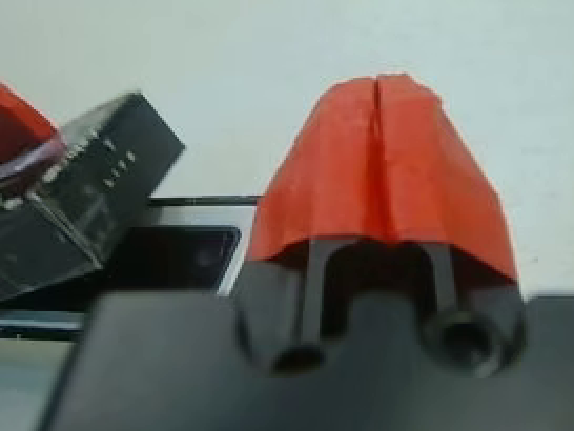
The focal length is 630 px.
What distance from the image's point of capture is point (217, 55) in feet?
0.960

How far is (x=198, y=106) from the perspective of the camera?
0.269 meters

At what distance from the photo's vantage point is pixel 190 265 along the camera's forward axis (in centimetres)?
17.5

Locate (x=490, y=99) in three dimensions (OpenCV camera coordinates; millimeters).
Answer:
(67, -38, 199)

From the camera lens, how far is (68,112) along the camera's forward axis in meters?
0.309

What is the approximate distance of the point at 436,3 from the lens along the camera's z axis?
0.253m

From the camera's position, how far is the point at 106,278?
0.187 meters

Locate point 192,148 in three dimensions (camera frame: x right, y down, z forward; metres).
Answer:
(-0.036, -0.026, 0.249)

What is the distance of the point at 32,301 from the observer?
0.633 ft

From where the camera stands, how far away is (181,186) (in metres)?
0.234

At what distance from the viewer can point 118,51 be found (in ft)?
1.108

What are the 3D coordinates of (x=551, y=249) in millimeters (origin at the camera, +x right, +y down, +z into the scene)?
(67, 9, 154)

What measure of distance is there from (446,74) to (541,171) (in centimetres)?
6.2
